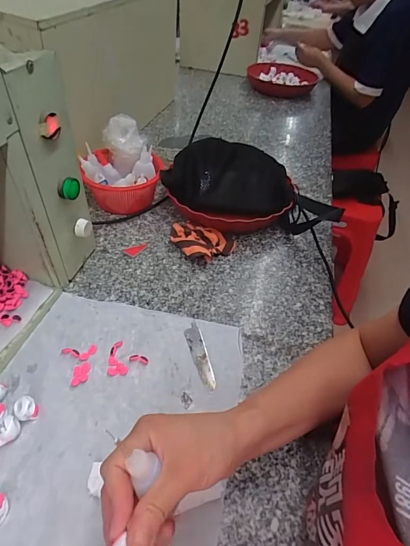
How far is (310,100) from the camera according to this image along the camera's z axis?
115.6 centimetres

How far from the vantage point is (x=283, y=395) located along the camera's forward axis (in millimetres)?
312

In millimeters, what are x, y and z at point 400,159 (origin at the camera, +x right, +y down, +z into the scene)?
(837, -487, 1462)

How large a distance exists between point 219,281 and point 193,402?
20.0 cm

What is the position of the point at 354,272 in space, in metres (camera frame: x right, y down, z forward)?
(0.564, -0.003, 1.285)

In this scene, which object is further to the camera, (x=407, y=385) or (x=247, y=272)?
(x=247, y=272)

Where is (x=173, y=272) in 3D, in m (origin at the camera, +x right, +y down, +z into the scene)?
(-0.051, -0.001, 0.547)

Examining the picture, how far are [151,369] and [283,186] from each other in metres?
0.438

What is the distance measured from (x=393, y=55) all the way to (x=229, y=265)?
1.120m

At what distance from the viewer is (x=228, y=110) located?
1.056 meters

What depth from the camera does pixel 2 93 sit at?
314mm

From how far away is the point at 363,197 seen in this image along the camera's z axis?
47.00 inches

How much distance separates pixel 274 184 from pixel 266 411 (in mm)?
481

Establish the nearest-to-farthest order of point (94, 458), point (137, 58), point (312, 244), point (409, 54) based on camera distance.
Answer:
point (94, 458)
point (312, 244)
point (137, 58)
point (409, 54)

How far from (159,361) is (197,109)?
85.7cm

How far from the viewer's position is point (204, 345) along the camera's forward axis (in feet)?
1.484

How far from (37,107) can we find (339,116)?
1238mm

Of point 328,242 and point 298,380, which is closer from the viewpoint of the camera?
point 298,380

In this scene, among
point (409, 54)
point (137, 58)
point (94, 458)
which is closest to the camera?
point (94, 458)

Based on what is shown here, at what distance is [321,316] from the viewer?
506 millimetres

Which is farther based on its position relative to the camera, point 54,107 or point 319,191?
point 319,191

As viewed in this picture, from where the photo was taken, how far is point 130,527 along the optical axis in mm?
215

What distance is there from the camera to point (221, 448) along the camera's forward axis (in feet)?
0.822
